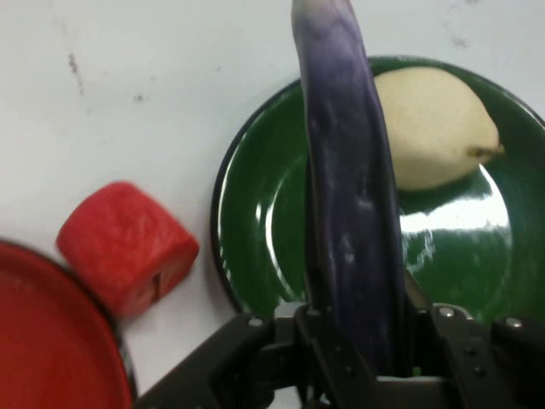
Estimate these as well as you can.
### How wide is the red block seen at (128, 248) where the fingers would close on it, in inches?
Roughly 3.0 in.

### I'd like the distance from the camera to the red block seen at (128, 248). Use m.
It's about 0.278 m away.

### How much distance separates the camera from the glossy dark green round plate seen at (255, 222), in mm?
Maybe 324 mm.

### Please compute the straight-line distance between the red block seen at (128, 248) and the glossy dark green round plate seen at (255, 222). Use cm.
That's roughly 8.2 cm.

